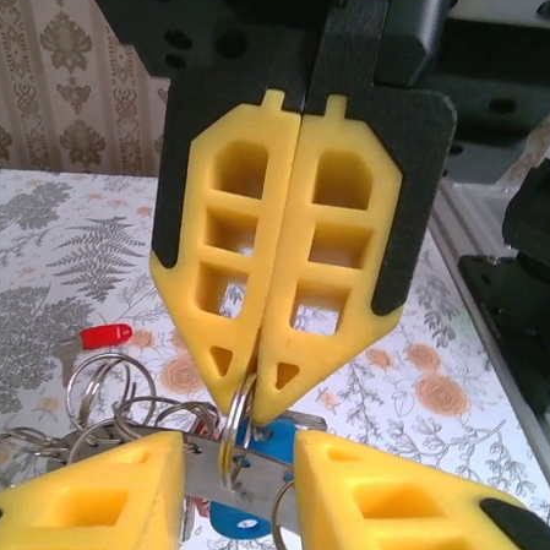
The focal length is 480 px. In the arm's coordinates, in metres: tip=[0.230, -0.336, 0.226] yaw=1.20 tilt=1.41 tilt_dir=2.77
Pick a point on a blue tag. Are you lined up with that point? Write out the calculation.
Blue tag: at (235, 524)
Where the gripper would land if it went straight down: (239, 526)
Error right in the picture ≈ 0.000 m
Error up in the picture ≈ 0.006 m
Picture right, in the arm's axes = (cos(yaw), sin(yaw)) = (cos(1.20), sin(1.20)) = (0.362, 0.932)
Picture up, in the arm's axes = (-sin(yaw), cos(yaw)) = (-0.932, 0.362)
Move = error right × picture right + error up × picture up = 0.000 × (0.362, 0.932) + 0.006 × (-0.932, 0.362) = (-0.006, 0.002) m
New position = tip + move = (0.230, -0.336) + (-0.006, 0.002) = (0.224, -0.334) m
Distance to move = √((-0.006)² + 0.002²) = 0.006 m
Lined up (within 0.02 m)? 0.006 < 0.02, so yes
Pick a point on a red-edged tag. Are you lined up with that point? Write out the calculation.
Red-edged tag: at (110, 335)
Where the gripper would land if it went straight down: (239, 526)
Error right in the picture ≈ -0.106 m
Error up in the picture ≈ 0.245 m
Picture right, in the arm's axes = (cos(yaw), sin(yaw)) = (cos(1.20), sin(1.20)) = (0.362, 0.932)
Picture up, in the arm's axes = (-sin(yaw), cos(yaw)) = (-0.932, 0.362)
Move = error right × picture right + error up × picture up = -0.106 × (0.362, 0.932) + 0.245 × (-0.932, 0.362) = (-0.267, -0.010) m
New position = tip + move = (0.230, -0.336) + (-0.267, -0.010) = (-0.037, -0.346) m
Distance to move = √((-0.267)² + (-0.010)²) = 0.267 m
Lined up (within 0.02 m)? 0.267 ≥ 0.02, so no
